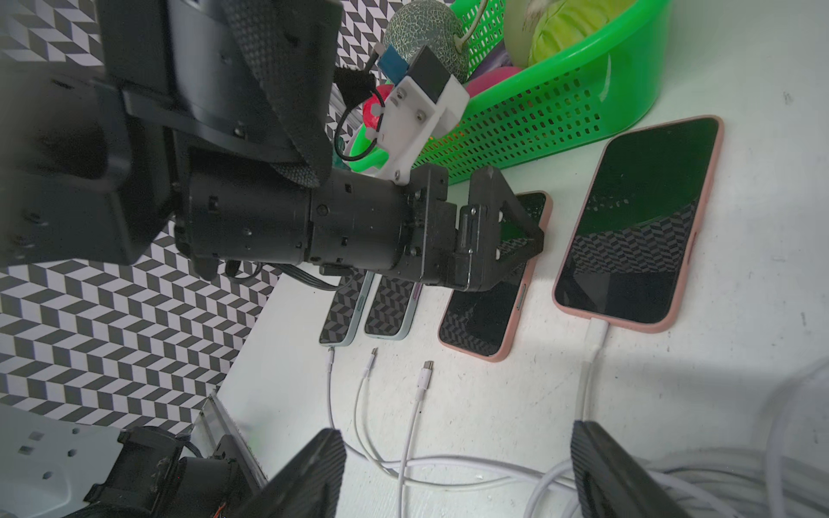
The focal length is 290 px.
Query: Range to the big pink-cased phone seen at column 637, row 224, in mm? Say it as you would aloud.
Result: One hundred ninety millimetres.
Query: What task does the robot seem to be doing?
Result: Plugging charging cables into phones
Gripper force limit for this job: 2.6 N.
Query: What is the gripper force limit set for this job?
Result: 2.6 N
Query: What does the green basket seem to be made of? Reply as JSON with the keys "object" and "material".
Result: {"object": "green basket", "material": "plastic"}
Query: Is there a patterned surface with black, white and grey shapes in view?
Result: Yes, there is.
